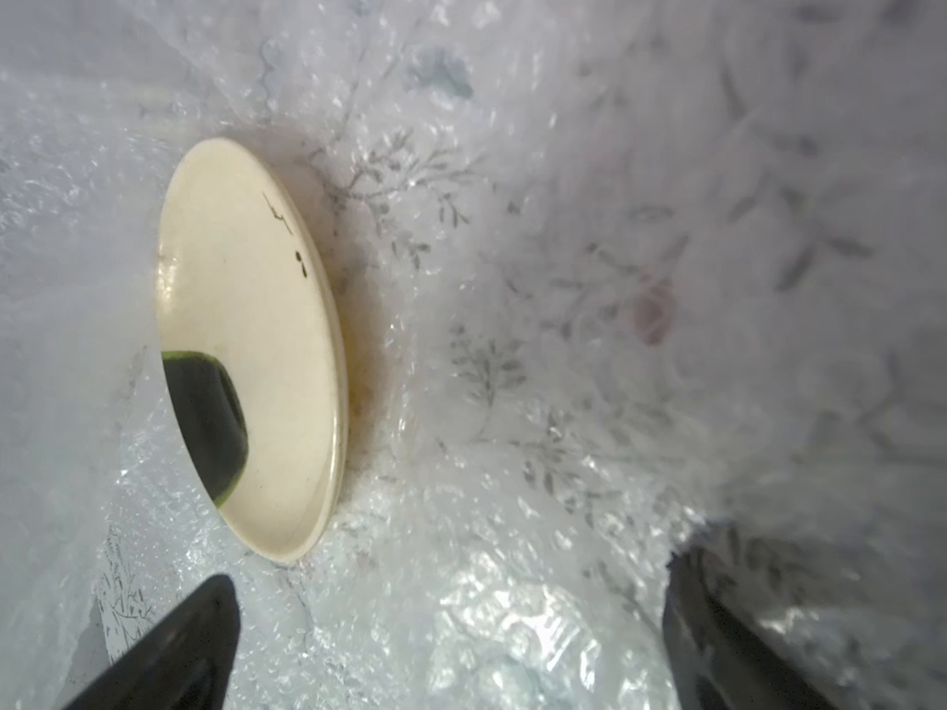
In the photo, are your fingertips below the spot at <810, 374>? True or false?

true

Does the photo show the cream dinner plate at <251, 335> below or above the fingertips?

above

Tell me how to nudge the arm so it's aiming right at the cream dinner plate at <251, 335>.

left by 8.7 cm and up by 0.1 cm

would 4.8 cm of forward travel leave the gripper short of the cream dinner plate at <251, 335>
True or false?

true

